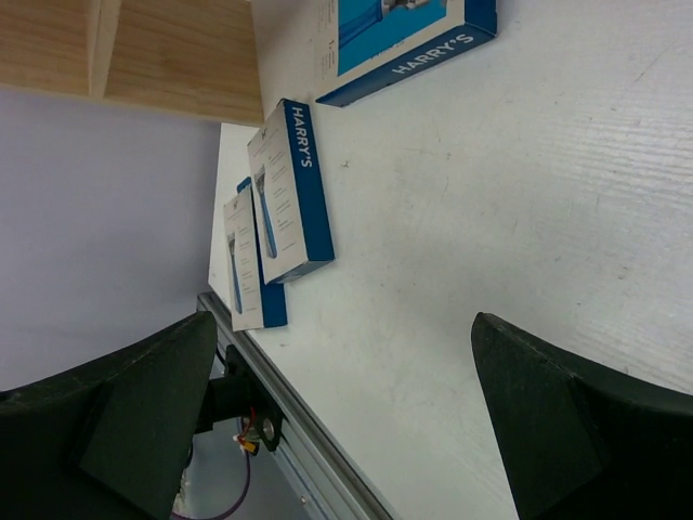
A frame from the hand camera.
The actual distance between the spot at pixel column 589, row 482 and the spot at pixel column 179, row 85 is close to 23.2 inches.
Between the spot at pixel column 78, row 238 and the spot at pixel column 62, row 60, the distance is 13.1 inches.
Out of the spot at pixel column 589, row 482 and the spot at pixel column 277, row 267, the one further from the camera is the spot at pixel column 277, row 267.
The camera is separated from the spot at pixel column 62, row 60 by 18.4 inches.
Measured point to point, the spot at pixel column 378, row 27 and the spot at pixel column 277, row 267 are 10.6 inches apart.
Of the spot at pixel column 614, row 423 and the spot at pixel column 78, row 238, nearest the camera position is the spot at pixel column 614, row 423.
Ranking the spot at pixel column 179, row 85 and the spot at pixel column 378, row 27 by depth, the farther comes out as the spot at pixel column 179, row 85.
